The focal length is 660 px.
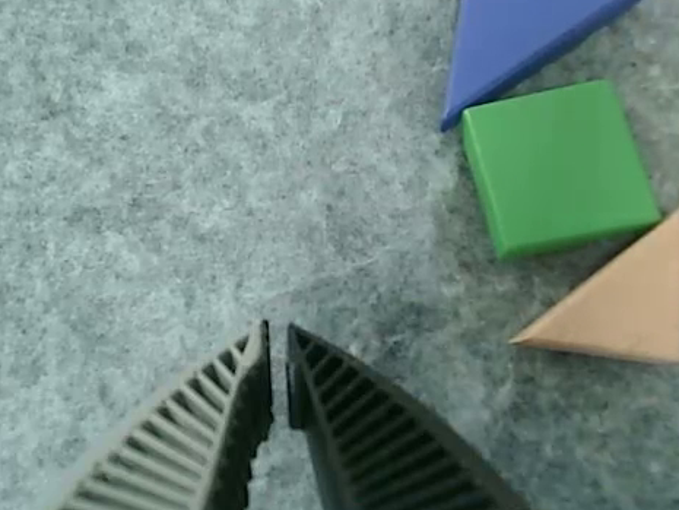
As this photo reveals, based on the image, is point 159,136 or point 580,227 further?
point 159,136

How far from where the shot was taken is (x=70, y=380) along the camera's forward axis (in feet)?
0.493

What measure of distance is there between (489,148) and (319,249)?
45 millimetres

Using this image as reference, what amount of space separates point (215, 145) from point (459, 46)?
0.207 ft

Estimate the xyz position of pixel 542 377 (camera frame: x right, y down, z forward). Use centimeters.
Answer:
(4.5, 2.7, 14.6)

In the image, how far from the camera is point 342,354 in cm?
12.0

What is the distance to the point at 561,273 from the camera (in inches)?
5.94

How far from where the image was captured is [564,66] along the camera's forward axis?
16.2 centimetres

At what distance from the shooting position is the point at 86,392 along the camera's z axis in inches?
5.88

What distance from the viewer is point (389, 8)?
6.59 inches

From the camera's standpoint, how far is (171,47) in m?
0.168

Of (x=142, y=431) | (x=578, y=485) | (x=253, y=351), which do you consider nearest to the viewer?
(x=142, y=431)

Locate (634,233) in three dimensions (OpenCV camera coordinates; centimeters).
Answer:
(6.7, -0.5, 15.1)

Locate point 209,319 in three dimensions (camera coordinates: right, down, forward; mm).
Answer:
(-30, 15, 153)

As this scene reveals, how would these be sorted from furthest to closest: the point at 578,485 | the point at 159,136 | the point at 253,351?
the point at 159,136
the point at 578,485
the point at 253,351

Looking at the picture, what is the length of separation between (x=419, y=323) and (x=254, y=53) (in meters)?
0.079

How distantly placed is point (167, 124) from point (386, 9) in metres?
0.062

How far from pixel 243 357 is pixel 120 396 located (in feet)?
0.153

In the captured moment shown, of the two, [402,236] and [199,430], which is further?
[402,236]

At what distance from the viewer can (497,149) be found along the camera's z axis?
5.83 inches

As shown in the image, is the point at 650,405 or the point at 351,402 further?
the point at 650,405

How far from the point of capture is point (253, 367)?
11.5 centimetres

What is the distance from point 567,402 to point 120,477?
0.317 ft
